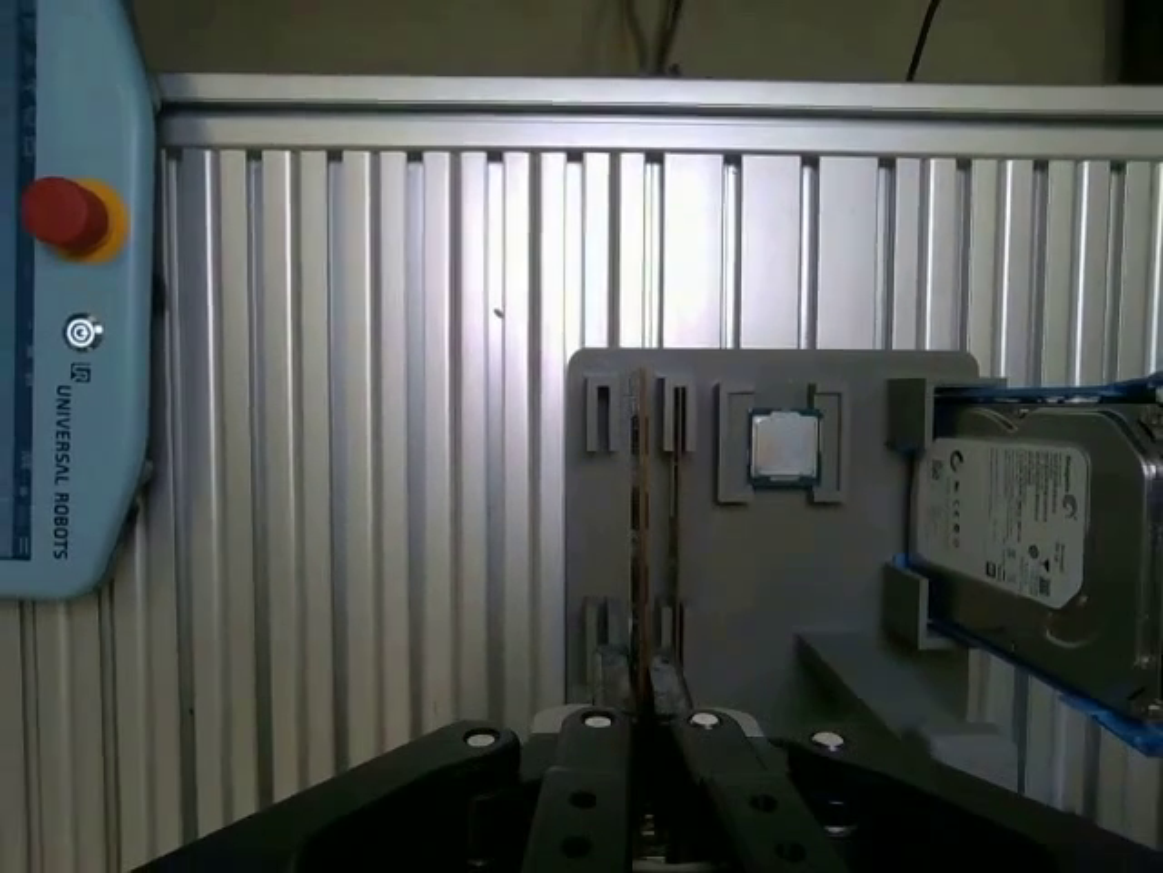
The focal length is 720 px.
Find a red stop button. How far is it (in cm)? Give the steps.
Pixel: (62, 213)
Opposite edges: (49, 245), (79, 184)
Size in pixels = √((79 − 49)² + (245 − 184)²) = 68 px
Actual size ≈ 2.8 cm
Depth = focal length × actual size / size in pixels = 720 × 2.8 / 68 = 29.6 cm
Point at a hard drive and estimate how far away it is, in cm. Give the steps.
Pixel: (1036, 544)
Opposite edges: (1036, 395), (1036, 673)
Size in pixels = 673 − 395 = 278 px
Actual size ≈ 10.3 cm
Depth = focal length × actual size / size in pixels = 720 × 10.3 / 278 = 26.7 cm
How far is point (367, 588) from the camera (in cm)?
36.3
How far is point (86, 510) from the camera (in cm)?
32.2
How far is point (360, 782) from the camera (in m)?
0.090
